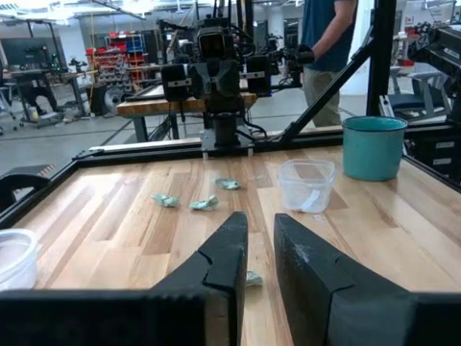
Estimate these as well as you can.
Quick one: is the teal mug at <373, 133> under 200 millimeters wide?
yes
